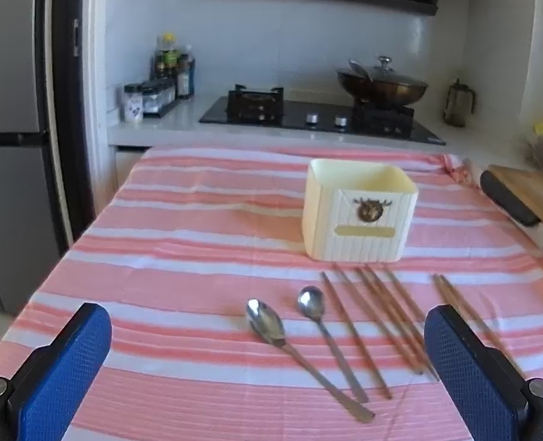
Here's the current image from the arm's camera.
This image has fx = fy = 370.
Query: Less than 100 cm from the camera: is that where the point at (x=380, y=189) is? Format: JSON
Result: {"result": true}
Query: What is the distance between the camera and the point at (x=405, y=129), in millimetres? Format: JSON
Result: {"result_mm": 1159}
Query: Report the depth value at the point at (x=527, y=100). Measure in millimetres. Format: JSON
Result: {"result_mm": 962}
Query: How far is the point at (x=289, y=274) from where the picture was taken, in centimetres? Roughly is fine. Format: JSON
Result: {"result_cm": 54}
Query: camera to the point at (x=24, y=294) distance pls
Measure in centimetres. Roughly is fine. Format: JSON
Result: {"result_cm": 119}
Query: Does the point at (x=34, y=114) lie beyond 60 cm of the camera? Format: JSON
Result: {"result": true}
